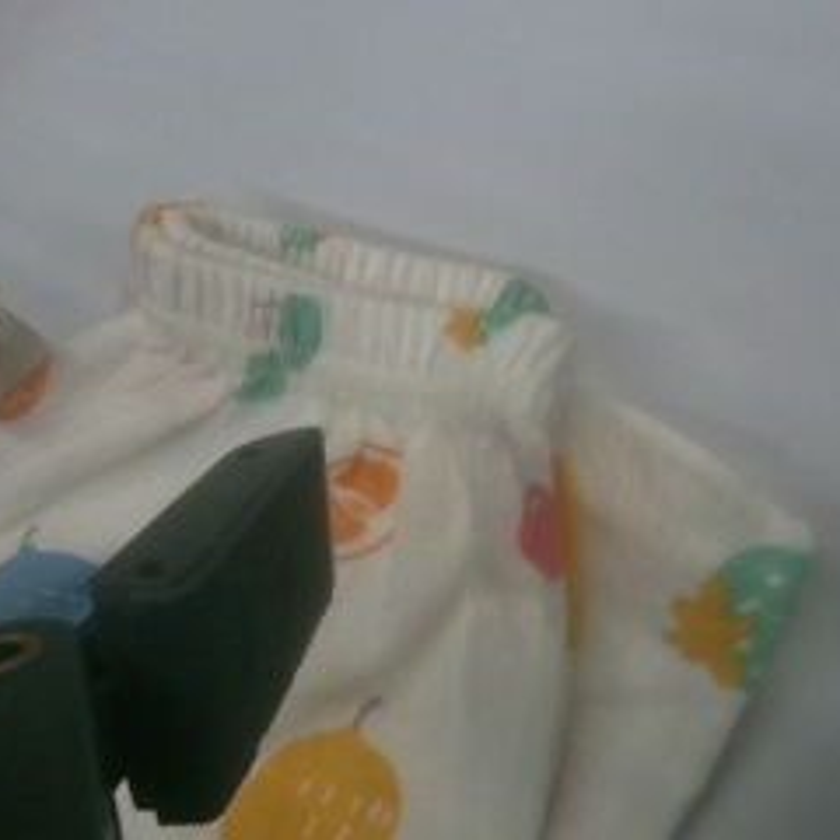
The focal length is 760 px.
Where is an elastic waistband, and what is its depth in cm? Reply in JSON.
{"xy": [397, 323], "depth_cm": 13.4}
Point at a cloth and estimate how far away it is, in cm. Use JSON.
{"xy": [568, 579], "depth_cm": 11.4}
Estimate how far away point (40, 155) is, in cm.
23.0
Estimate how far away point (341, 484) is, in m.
0.14
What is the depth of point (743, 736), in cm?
11.5
